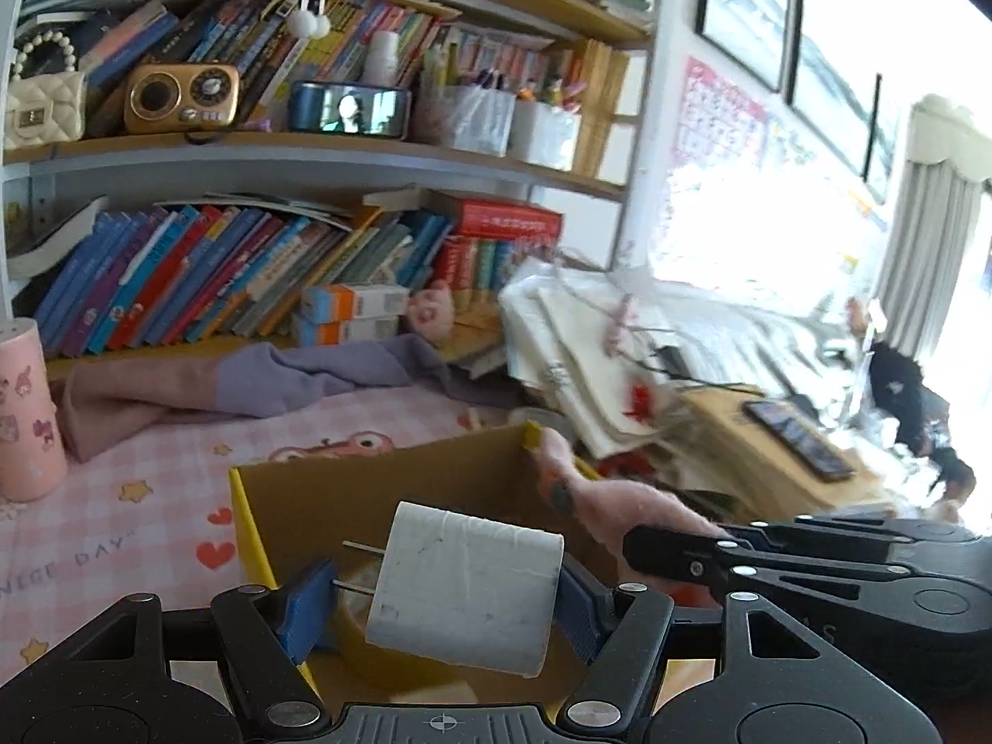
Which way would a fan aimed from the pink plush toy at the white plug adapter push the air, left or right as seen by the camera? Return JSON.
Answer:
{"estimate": "left"}
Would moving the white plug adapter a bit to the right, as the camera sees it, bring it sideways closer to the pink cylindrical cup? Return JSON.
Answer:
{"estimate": "no"}
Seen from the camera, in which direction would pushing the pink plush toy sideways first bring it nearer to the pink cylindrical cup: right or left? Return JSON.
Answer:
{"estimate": "left"}
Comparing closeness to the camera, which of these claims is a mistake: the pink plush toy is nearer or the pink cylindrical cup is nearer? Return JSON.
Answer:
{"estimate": "the pink cylindrical cup is nearer"}
